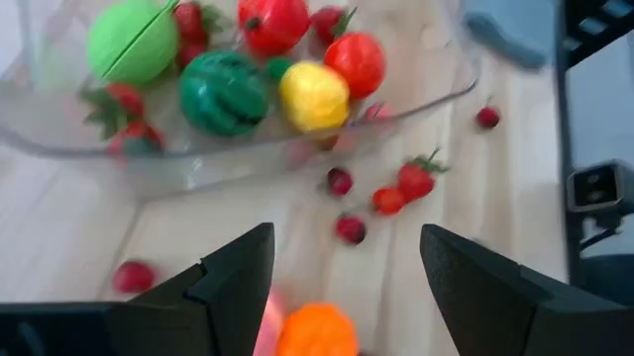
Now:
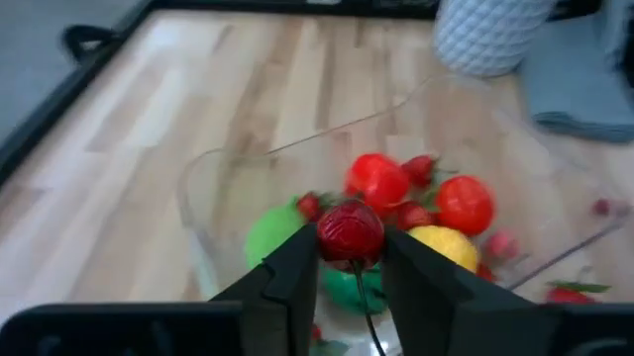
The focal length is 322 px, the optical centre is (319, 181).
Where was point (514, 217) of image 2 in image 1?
[403, 101]
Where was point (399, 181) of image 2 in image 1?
[293, 16]
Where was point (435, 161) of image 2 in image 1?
[343, 15]
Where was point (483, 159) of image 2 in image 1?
[400, 40]
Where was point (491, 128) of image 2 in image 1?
[422, 13]
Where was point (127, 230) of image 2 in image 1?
out of view
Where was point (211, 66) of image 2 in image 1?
out of view
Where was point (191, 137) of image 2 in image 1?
out of view
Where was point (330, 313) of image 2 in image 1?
[180, 133]
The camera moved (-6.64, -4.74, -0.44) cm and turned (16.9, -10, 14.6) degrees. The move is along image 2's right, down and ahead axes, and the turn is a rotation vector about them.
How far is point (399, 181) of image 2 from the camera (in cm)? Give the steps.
Same point in image 1: (293, 16)
Lens distortion: small
With the camera's turn undone = (293, 16) rotated by (-16.9, 10, -14.6) degrees = (324, 127)
Shift in x = 324 − 399 = -75 px
Pixels from centre = 324 − 319 = 5 px
Depth = (focal length × move right − pixels from centre × move ahead) ÷ shift = (322 × (-6.64) − 5 × (-0.44)) ÷ (-75) = (-2138.08 − (-2.2)) ÷ (-75) = -2135.88 ÷ (-75) = 28.5 cm
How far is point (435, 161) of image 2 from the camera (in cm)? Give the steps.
Same point in image 1: (343, 15)
Lens distortion: small
With the camera's turn undone = (343, 15) rotated by (-16.9, 10, -14.6) degrees = (367, 112)
Shift in x = 367 − 435 = -68 px
Pixels from centre = 367 − 319 = 48 px
Depth = (focal length × move right − pixels from centre × move ahead) ÷ shift = (322 × (-6.64) − 48 × (-0.44)) ÷ (-68) = (-2138.08 − (-21.12)) ÷ (-68) = -2116.96 ÷ (-68) = 31.1 cm
